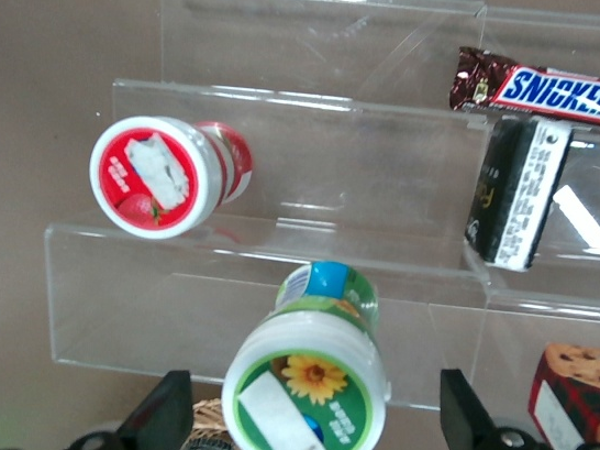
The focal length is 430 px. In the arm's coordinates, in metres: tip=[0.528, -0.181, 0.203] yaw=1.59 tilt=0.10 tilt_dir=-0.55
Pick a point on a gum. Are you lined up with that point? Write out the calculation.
Gum: at (309, 397)
Where the gripper would land: (318, 373)
Offset right in the picture ≈ -0.001 m
Offset up in the picture ≈ 0.002 m
Picture right, in the arm's axes = (cos(yaw), sin(yaw)) = (cos(1.59), sin(1.59)) = (-0.019, 1.000)
Picture up, in the arm's axes = (-sin(yaw), cos(yaw)) = (-1.000, -0.019)
Move = offset right × picture right + offset up × picture up = -0.001 × (-0.019, 1.000) + 0.002 × (-1.000, -0.019) = (-0.002, -0.001) m
Target = tip + move = (0.528, -0.181) + (-0.002, -0.001) = (0.526, -0.182) m
Length of the move = √((-0.002)² + (-0.001)²) = 0.002 m
Lined up (within 0.02 m)? 0.002 < 0.02, so yes
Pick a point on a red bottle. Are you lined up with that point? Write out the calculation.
Red bottle: at (163, 176)
Where the gripper would land: (318, 373)
Offset right in the picture ≈ -0.072 m
Offset up in the picture ≈ 0.069 m
Picture right, in the arm's axes = (cos(yaw), sin(yaw)) = (cos(1.59), sin(1.59)) = (-0.019, 1.000)
Picture up, in the arm's axes = (-sin(yaw), cos(yaw)) = (-1.000, -0.019)
Move = offset right × picture right + offset up × picture up = -0.072 × (-0.019, 1.000) + 0.069 × (-1.000, -0.019) = (-0.068, -0.073) m
Target = tip + move = (0.528, -0.181) + (-0.068, -0.073) = (0.460, -0.254) m
Length of the move = √((-0.068)² + (-0.073)²) = 0.100 m
Lined up (within 0.02 m)? 0.100 ≥ 0.02, so no
